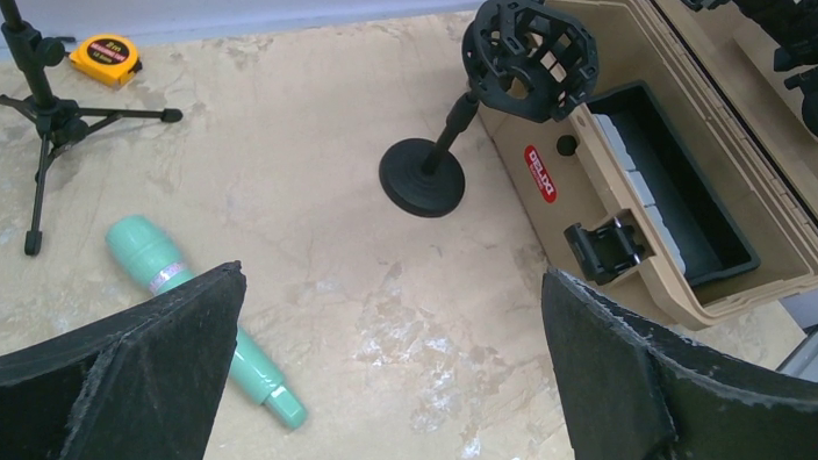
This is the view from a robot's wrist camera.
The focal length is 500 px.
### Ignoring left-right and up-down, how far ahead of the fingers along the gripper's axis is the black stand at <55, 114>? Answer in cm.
Along the tool axis, the black stand at <55, 114> sits beyond the tool tip by 26.1 cm.

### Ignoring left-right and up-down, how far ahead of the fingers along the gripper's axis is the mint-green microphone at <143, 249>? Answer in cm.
Along the tool axis, the mint-green microphone at <143, 249> sits beyond the tool tip by 16.9 cm.

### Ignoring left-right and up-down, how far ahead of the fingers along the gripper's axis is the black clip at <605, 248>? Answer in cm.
Along the tool axis, the black clip at <605, 248> sits beyond the tool tip by 19.1 cm.

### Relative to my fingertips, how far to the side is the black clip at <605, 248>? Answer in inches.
Measured sideways from the fingers, the position of the black clip at <605, 248> is 7.2 in right.

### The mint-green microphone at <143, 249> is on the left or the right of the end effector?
Compared with the jaws, the mint-green microphone at <143, 249> is off to the left.

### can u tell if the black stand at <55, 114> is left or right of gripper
With respect to the fingers, the black stand at <55, 114> is located on the left.

